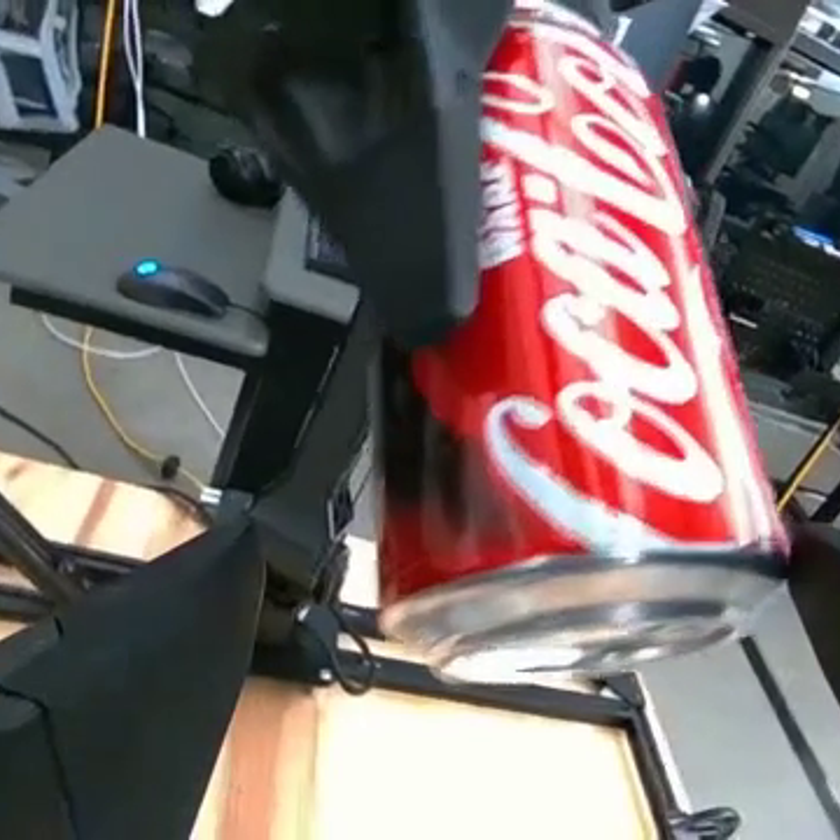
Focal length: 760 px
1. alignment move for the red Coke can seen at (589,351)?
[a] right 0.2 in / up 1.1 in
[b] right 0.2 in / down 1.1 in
a
